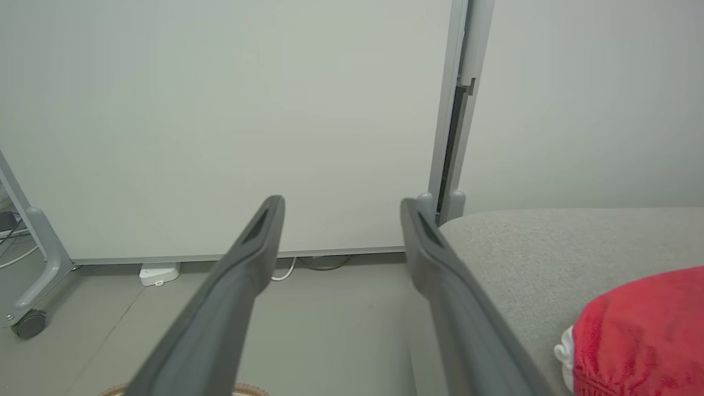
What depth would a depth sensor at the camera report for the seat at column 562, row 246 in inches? 13.9 inches.
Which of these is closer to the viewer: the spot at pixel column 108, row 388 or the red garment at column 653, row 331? The red garment at column 653, row 331.
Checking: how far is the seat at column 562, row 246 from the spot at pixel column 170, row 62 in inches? 27.1 inches.
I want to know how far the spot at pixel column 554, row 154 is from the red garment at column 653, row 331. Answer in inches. 23.0 inches.
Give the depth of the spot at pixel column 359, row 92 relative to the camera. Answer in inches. 22.6 inches.
